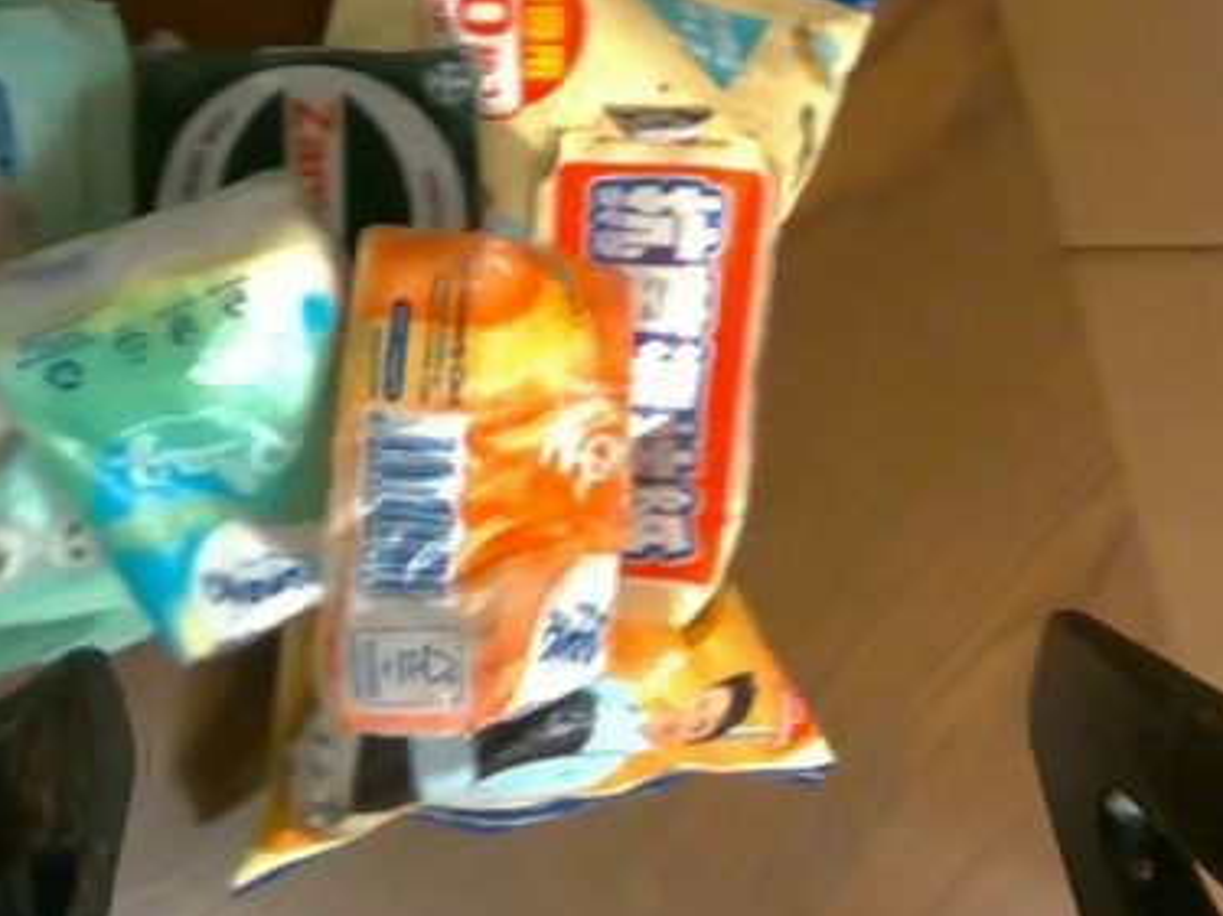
Query: If you read the photo like a line of Hebrew text, does the dark box at pixel column 304, row 132 come before or after the middle?
a: before
b: after
Result: b
Query: From the camera's own point of view, is the dark box at pixel column 304, row 132 toward its right or left?
a: right
b: left
Result: b
